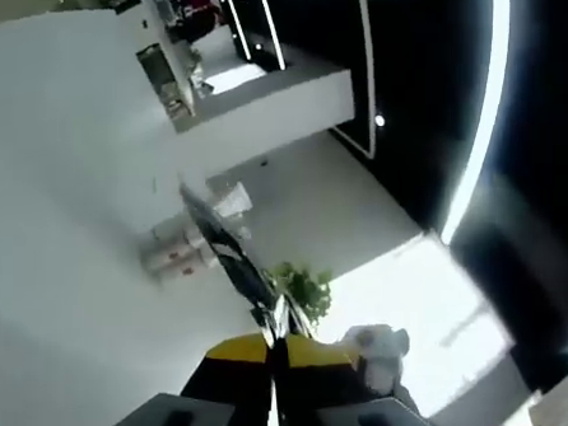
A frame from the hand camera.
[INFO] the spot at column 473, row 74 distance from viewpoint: 1.69 meters
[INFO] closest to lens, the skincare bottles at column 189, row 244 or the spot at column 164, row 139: the skincare bottles at column 189, row 244
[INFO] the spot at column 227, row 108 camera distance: 2.61 meters
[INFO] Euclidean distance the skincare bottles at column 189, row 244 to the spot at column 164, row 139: 0.58 meters
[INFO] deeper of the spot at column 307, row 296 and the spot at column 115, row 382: the spot at column 307, row 296
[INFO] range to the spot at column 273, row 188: 3.46 meters
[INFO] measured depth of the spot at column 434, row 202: 2.91 meters
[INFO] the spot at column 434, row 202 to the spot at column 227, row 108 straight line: 2.62 meters
